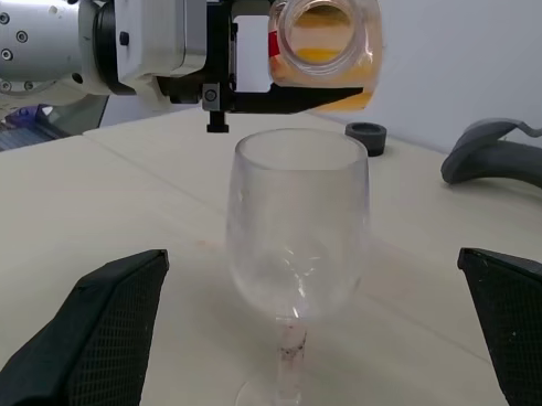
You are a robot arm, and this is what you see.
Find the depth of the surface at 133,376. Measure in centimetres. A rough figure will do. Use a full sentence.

From where the picture was taken, the surface at 133,376 is about 8 cm away.

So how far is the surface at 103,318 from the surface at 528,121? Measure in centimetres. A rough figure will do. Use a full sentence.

The distance separating the surface at 103,318 and the surface at 528,121 is roughly 63 cm.

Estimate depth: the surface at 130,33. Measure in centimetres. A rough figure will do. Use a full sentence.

From the lens, the surface at 130,33 is about 17 cm away.

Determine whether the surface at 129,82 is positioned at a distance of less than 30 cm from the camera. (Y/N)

Y

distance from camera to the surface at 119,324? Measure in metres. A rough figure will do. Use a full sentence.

Along the camera's viewing axis, the surface at 119,324 is 0.07 m out.

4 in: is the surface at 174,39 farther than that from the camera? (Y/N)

Y

